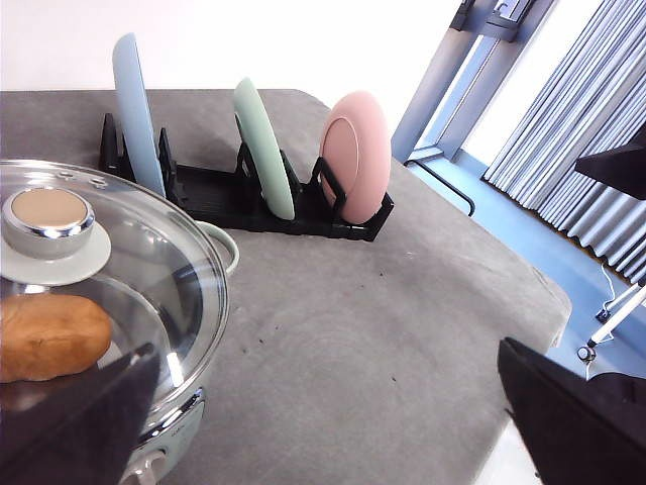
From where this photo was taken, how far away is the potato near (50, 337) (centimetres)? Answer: 32
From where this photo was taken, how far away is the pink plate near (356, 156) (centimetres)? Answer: 65
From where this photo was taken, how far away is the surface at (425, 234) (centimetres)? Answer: 86
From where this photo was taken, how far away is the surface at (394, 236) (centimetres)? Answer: 81
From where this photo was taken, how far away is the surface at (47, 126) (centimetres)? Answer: 65
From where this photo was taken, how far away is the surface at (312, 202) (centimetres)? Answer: 76
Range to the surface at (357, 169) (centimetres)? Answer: 65
